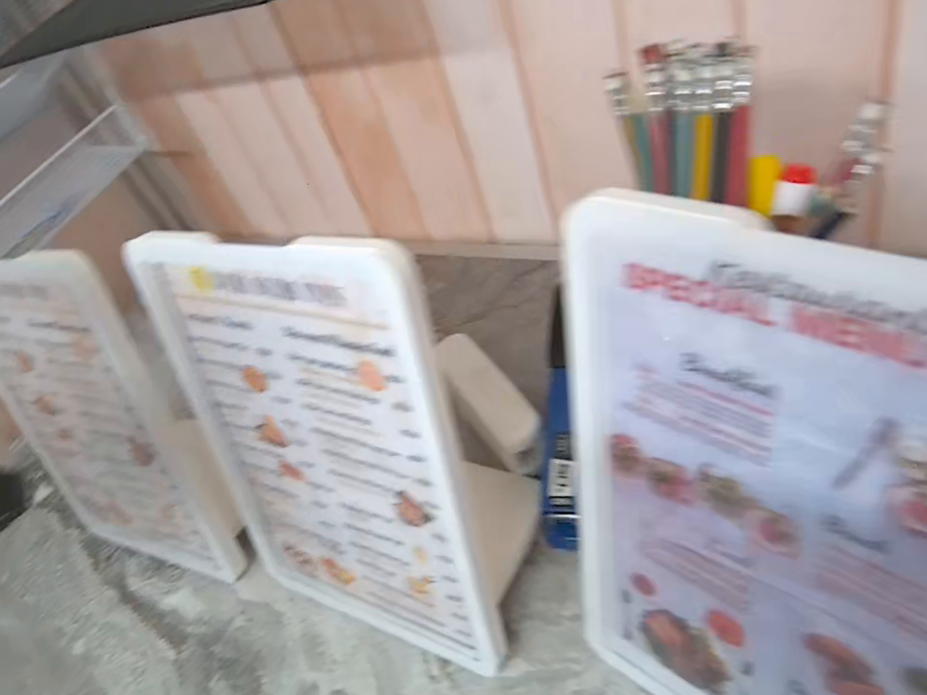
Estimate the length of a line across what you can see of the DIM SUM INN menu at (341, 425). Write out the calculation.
True size ≈ 22.0 cm
Opposite edges: (262, 246), (444, 656)
Size in the image = sqrt((444 - 262)^2 + (656 - 246)^2) = 449 px
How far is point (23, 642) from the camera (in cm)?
48.8
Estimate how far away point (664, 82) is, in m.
0.284
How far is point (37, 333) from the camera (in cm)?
38.9
